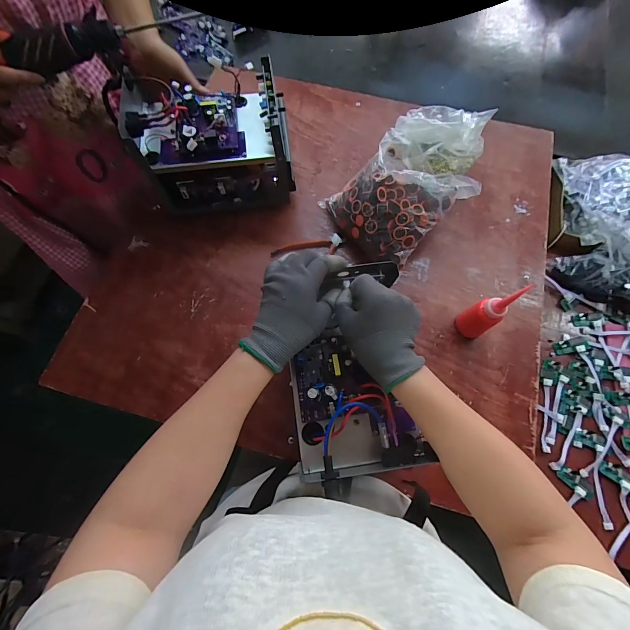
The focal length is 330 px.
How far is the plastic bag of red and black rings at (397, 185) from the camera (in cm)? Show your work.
Endpoints: (496, 109), (362, 253)
Real size ~ 35.4 cm
Size in the image = sqrt((496 - 362)**2 + (253 - 109)**2) = 197 px
Depth = focal length * real size / size in the image = 330 * 35.4 / 197 = 59.3 cm
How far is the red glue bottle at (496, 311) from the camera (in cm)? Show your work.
Endpoints: (458, 333), (530, 285)
Real size ~ 13.5 cm
Size in the image = sqrt((530 - 458)**2 + (333 - 285)**2) = 87 px
Depth = focal length * real size / size in the image = 330 * 13.5 / 87 = 51.2 cm
